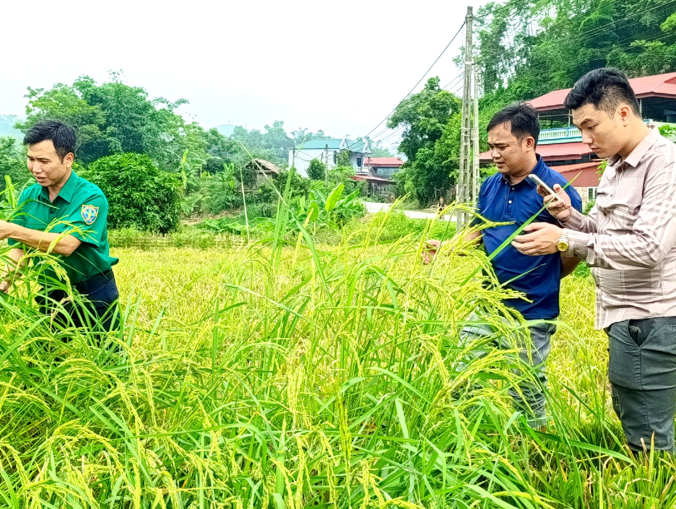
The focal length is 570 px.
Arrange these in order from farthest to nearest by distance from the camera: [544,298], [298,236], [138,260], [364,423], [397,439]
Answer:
[138,260], [544,298], [298,236], [364,423], [397,439]

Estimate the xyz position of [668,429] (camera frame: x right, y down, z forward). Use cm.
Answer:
(118, 62, 209)

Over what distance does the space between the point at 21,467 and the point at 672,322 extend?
79.2 inches

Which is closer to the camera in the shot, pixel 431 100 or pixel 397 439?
pixel 397 439

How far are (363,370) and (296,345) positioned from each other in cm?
35

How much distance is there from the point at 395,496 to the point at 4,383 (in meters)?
0.95

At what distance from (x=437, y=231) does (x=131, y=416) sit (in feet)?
4.64

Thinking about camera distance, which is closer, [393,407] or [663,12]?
[393,407]

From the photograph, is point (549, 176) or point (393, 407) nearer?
point (393, 407)

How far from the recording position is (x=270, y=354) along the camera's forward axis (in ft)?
5.97

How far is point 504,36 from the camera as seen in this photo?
204 feet

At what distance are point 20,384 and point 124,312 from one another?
598 mm

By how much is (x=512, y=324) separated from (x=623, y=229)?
0.75m

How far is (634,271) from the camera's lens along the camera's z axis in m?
2.08

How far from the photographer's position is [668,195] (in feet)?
6.47

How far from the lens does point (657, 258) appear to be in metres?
1.96

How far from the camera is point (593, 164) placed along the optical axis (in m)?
30.7

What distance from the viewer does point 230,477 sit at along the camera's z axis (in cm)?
128

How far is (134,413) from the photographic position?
1221mm

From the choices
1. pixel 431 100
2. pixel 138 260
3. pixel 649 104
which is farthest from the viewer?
pixel 431 100

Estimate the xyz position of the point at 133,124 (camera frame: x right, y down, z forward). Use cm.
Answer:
(-1995, -1267, 5535)

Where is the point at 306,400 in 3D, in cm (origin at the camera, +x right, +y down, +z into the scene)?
(-9, 41, 162)

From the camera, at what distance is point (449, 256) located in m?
1.91
